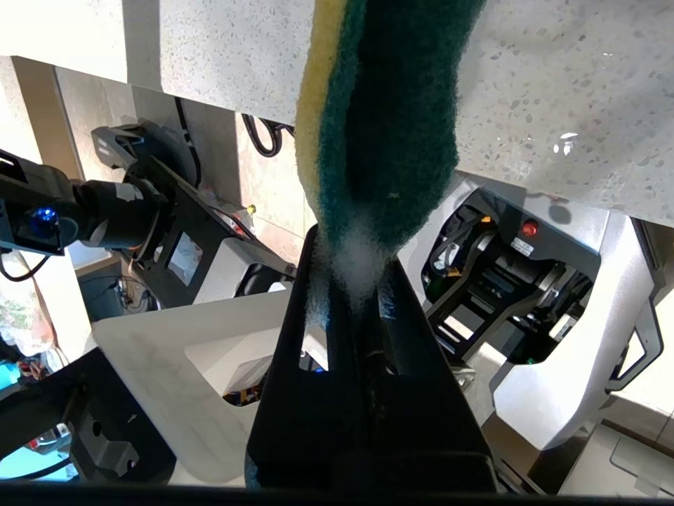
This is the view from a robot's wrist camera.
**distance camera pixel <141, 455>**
0.23 m

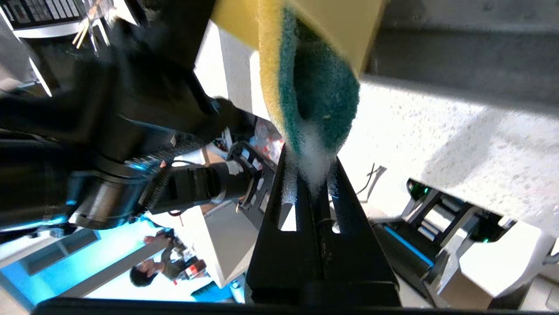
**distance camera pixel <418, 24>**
0.43 m

